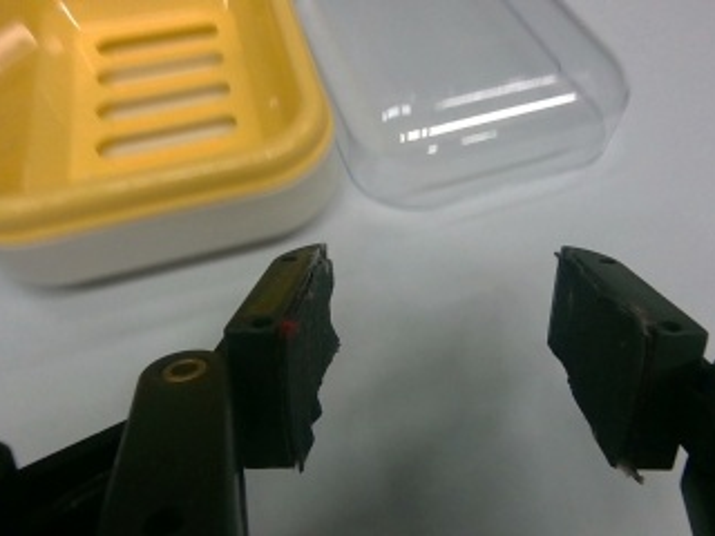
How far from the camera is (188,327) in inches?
5.29

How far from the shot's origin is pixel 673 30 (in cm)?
19.5

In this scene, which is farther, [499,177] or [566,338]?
[499,177]

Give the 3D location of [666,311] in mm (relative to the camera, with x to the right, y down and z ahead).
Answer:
(49, 7, 72)

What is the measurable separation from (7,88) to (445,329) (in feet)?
0.468

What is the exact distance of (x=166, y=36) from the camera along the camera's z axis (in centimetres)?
18.7

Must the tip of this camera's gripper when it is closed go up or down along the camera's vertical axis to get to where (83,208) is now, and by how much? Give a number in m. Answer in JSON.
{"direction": "up", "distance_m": 0.020}

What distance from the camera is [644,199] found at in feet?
0.490

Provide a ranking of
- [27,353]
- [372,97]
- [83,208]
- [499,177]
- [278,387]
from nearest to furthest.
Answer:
[278,387], [83,208], [27,353], [499,177], [372,97]

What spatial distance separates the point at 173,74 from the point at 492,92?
0.116 meters

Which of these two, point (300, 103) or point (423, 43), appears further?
point (423, 43)

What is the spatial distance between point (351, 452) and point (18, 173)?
0.117 meters

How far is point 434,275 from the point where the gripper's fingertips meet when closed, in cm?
2.8

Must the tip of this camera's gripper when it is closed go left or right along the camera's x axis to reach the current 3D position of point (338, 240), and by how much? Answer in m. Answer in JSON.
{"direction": "left", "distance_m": 0.025}

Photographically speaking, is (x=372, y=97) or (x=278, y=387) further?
(x=372, y=97)

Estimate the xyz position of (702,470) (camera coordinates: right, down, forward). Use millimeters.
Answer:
(48, 28, 62)

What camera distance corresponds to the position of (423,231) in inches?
5.78

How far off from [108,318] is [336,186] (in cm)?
7.4

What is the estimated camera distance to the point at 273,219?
132mm

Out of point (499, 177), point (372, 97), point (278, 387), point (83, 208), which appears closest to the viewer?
point (278, 387)

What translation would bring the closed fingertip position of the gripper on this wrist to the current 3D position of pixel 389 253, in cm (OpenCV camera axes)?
(-1.0, -1.1, 3.2)

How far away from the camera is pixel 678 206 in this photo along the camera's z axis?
0.483ft

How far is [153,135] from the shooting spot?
0.529ft

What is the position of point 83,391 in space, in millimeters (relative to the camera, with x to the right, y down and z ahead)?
(-68, 31, 126)

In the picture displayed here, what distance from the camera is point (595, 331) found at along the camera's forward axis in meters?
0.082

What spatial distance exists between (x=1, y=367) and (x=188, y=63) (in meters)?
0.115

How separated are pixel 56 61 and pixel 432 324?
0.154 m
